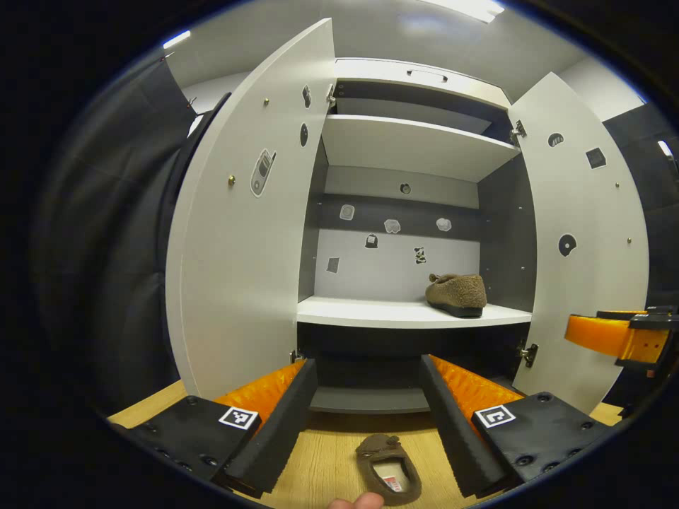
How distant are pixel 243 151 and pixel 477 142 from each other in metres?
0.532

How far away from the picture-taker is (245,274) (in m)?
0.184

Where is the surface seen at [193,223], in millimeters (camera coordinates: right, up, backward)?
(-84, 20, -109)

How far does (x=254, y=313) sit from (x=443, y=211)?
0.677m

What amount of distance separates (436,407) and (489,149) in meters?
0.620

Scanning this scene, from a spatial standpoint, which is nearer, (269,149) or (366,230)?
(269,149)

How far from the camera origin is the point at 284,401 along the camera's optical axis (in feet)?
0.298

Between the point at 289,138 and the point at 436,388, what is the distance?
1.040ft

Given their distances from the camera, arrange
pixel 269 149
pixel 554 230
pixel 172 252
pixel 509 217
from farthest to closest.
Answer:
pixel 509 217 > pixel 554 230 > pixel 269 149 > pixel 172 252

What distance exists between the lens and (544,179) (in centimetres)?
30.8

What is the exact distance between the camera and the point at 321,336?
0.642m

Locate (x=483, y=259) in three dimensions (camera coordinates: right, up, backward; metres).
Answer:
(0.435, -0.018, -0.589)

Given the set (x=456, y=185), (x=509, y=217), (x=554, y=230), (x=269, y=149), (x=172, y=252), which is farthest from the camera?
(x=456, y=185)

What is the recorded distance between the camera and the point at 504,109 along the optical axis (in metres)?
0.384

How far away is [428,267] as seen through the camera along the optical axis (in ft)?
2.216

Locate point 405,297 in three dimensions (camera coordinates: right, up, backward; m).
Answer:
(0.205, -0.156, -0.675)

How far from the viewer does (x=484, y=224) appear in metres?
0.595

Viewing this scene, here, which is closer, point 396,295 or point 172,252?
point 172,252

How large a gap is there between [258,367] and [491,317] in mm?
389

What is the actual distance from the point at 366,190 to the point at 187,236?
0.648 m

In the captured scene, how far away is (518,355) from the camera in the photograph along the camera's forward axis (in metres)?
0.330

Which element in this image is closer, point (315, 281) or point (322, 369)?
point (322, 369)

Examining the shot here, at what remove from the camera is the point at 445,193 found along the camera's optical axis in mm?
673
